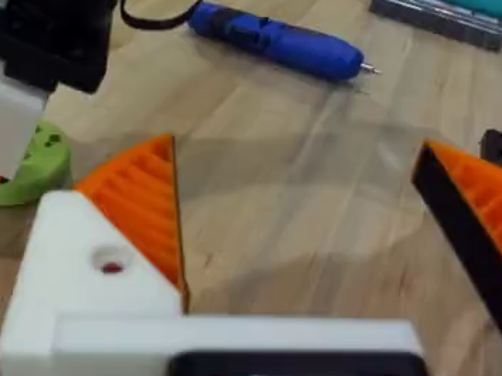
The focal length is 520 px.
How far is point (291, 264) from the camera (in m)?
0.365
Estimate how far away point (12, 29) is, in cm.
25.2
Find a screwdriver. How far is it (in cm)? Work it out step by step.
Position in the image: (304, 50)
Edges: (194, 13), (375, 73)
Size in the image = √((375 - 194)² + (73 - 13)²) = 191 px
Physical size ≈ 22.8 cm
Distance from the camera = focal length · physical size / size in the image = 520 · 22.8 / 191 = 62.1 cm
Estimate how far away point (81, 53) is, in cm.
26.3
